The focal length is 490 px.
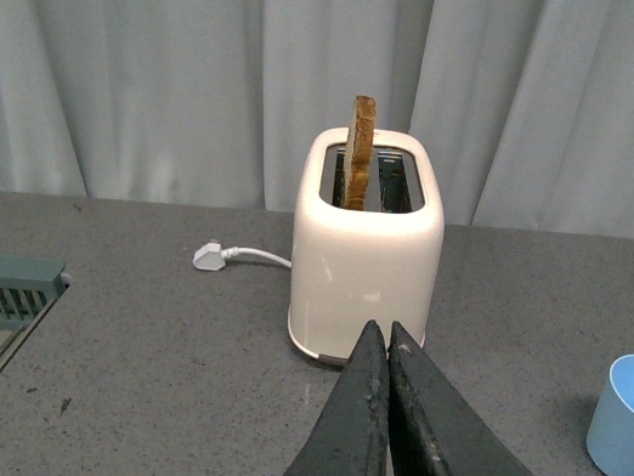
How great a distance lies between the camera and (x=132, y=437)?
39.6 centimetres

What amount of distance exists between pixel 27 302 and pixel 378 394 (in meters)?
0.620

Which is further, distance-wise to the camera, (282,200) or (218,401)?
(282,200)

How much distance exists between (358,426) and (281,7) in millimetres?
601

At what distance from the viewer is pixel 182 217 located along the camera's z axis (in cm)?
70.3

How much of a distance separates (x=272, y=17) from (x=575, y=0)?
13.68 inches

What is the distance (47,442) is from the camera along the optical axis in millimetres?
391

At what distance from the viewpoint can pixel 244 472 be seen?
0.372m

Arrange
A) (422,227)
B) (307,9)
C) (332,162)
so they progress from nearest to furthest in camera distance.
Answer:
(422,227) → (332,162) → (307,9)

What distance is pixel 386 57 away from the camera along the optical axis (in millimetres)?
604

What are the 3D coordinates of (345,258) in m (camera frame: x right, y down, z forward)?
(0.023, 0.016, 0.394)

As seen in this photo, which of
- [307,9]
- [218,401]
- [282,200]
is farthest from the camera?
[282,200]

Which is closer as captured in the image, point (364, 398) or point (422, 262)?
point (364, 398)

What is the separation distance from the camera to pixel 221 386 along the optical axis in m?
0.443

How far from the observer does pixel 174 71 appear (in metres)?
0.640

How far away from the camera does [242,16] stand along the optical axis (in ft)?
1.992

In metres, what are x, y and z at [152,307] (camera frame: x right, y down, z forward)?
(-0.180, 0.077, 0.535)

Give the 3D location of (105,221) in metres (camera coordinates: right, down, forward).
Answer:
(-0.298, -0.023, 0.691)

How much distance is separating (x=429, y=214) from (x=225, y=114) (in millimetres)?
375

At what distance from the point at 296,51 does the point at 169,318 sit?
1.171ft

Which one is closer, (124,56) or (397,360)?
(397,360)

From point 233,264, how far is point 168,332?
13.3 centimetres

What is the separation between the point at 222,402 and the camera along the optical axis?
0.427m
